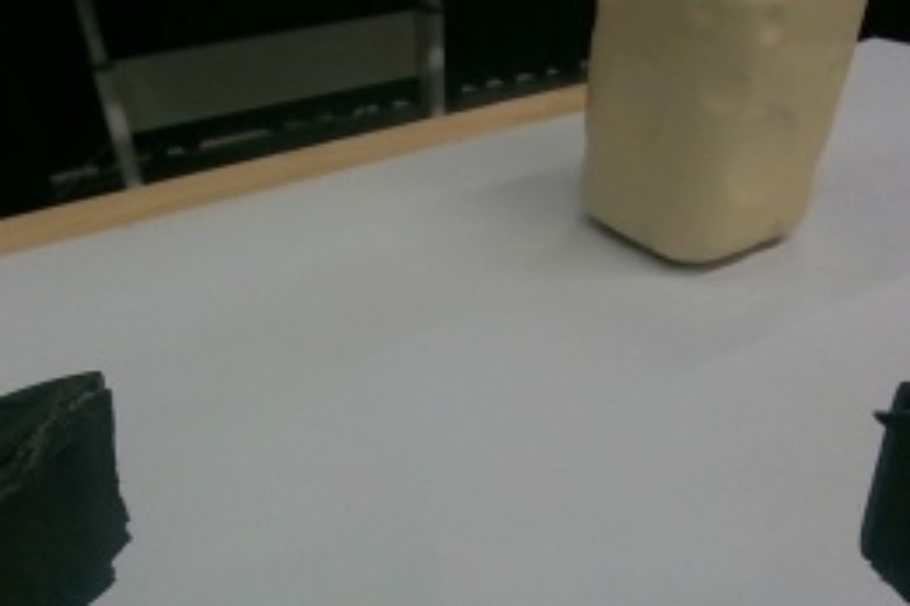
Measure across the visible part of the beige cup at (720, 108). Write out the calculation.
Real size ≈ 9.8 cm
Edge pixels: (588, 103), (833, 113)
Apparent size = sqrt((833 - 588)^2 + (113 - 103)^2) = 245 px
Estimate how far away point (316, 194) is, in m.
0.411
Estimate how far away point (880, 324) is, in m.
0.294
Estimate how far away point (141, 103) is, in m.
1.606
